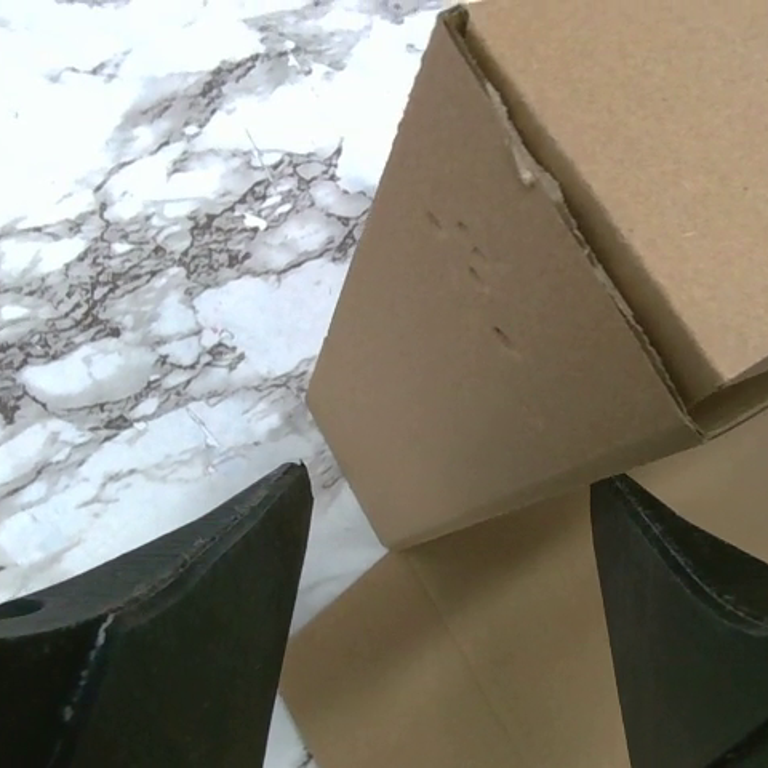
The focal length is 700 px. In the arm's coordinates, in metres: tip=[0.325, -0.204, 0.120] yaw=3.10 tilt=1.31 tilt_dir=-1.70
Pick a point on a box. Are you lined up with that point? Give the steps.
Box: pixel (680, 168)
Going straight down, the gripper lands at: (448, 479)
Error right in the picture ≈ 0.006 m
Error up in the picture ≈ 0.017 m
Picture right, in the arm's axes = (cos(yaw), sin(yaw)) = (cos(3.10), sin(3.10)) = (-0.999, 0.042)
Picture up, in the arm's axes = (-sin(yaw), cos(yaw)) = (-0.042, -0.999)
Move = error right · picture right + error up · picture up = 0.006 · (-0.999, 0.042) + 0.017 · (-0.042, -0.999) = (-0.007, -0.017) m
Target = tip + move = (0.325, -0.204) + (-0.007, -0.017) = (0.318, -0.221) m
Distance to move = √((-0.007)² + (-0.017)²) = 0.018 m
Lined up (within 0.02 m)? 0.018 < 0.02, so yes
